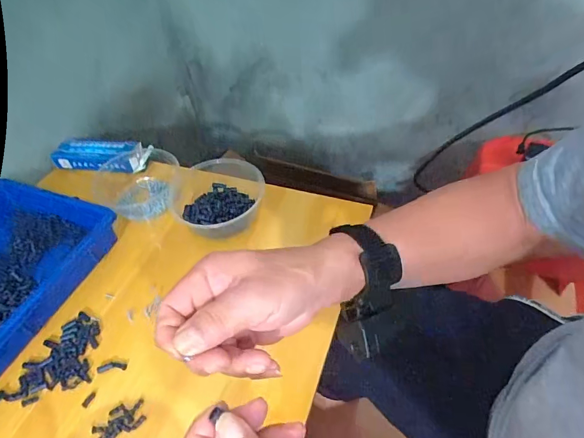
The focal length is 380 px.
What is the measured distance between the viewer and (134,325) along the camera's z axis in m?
0.48

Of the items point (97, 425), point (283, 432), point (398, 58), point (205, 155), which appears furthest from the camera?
point (205, 155)

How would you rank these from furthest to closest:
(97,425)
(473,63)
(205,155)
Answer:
(205,155), (473,63), (97,425)

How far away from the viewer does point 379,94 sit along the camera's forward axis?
2.308 feet

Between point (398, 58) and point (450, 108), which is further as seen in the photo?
point (450, 108)

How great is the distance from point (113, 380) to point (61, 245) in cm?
21.9

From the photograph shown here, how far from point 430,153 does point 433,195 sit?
60.5cm

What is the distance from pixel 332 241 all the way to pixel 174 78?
25.97 inches

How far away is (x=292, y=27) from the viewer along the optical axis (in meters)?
0.53

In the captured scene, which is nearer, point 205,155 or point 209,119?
point 209,119

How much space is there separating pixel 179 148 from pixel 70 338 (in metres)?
0.66

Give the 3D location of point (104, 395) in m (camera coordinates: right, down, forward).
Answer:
(-0.210, 0.197, 0.427)

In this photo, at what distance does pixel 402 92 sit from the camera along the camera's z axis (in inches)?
27.54

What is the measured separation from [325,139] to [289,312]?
2.224 feet

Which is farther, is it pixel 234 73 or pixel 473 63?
pixel 234 73

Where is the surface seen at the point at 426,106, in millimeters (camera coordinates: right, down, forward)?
(268, -223, 760)

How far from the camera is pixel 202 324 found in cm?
24.2

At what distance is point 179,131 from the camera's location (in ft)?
3.20

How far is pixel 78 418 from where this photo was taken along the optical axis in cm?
41.3

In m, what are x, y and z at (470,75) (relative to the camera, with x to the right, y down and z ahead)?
(0.324, -0.261, 0.695)

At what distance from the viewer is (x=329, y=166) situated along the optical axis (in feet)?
3.18

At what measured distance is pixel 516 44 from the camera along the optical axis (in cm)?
65.0

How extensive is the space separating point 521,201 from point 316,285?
0.18 metres
